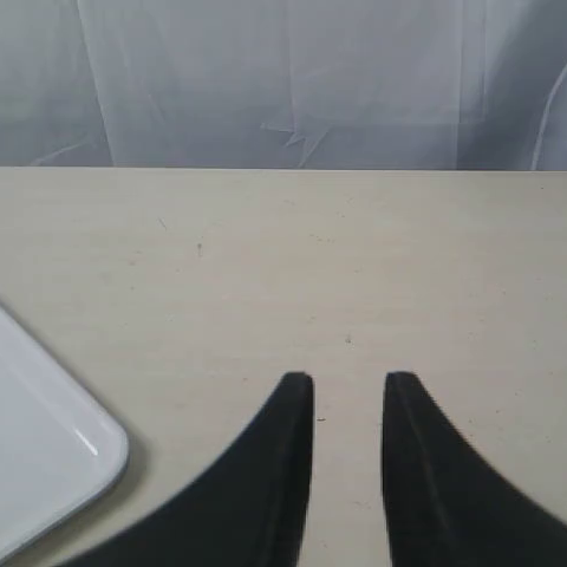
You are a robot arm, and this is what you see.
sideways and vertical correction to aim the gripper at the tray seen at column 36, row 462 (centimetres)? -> 16.7 cm to the left, then 14.0 cm down
